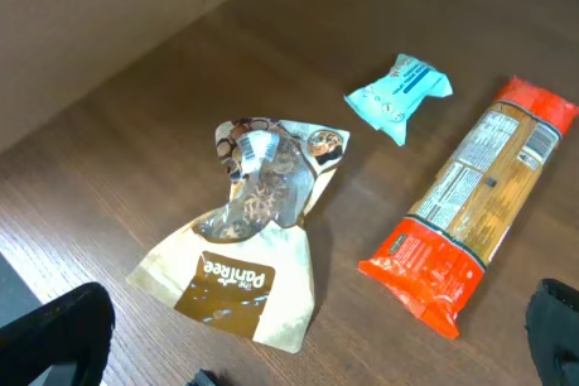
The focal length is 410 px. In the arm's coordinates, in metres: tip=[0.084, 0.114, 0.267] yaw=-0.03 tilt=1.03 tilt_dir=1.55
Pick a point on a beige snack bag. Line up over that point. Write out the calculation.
Beige snack bag: at (225, 271)
Where the gripper would land: below the image
Gap right in the image ≈ -0.094 m
Gap up in the image ≈ 0.085 m
Image right, in the arm's axes = (cos(yaw), sin(yaw)) = (cos(-0.03), sin(-0.03)) = (1.000, -0.030)
Image up, in the arm's axes = (-sin(yaw), cos(yaw)) = (0.030, 1.000)
Move = gap right × image right + gap up × image up = -0.094 × (1.000, -0.030) + 0.085 × (0.030, 1.000) = (-0.091, 0.088) m
Goal = tip + move = (0.084, 0.114) + (-0.091, 0.088) = (-0.007, 0.202) m
Length of the move = √((-0.091)² + 0.088²) = 0.127 m
Lined up before the move (within 0.02 m)? 0.127 ≥ 0.02, so no
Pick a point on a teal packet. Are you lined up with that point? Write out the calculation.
Teal packet: at (385, 102)
Where the gripper would land: below the image
Gap right in the image ≈ 0.054 m
Gap up in the image ≈ 0.266 m
Image right, in the arm's axes = (cos(yaw), sin(yaw)) = (cos(-0.03), sin(-0.03)) = (1.000, -0.030)
Image up, in the arm's axes = (-sin(yaw), cos(yaw)) = (0.030, 1.000)
Move = gap right × image right + gap up × image up = 0.054 × (1.000, -0.030) + 0.266 × (0.030, 1.000) = (0.062, 0.264) m
Goal = tip + move = (0.084, 0.114) + (0.062, 0.264) = (0.146, 0.378) m
Length of the move = √(0.062² + 0.264²) = 0.271 m
Lined up (within 0.02 m)? 0.271 ≥ 0.02, so no
